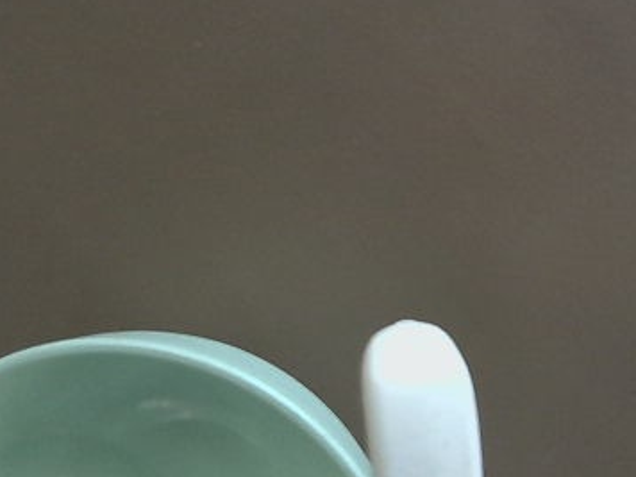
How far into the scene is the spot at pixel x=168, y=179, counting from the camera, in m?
around 0.237 meters
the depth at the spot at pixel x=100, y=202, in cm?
around 24.2 centimeters
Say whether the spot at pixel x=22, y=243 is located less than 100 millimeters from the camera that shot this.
no
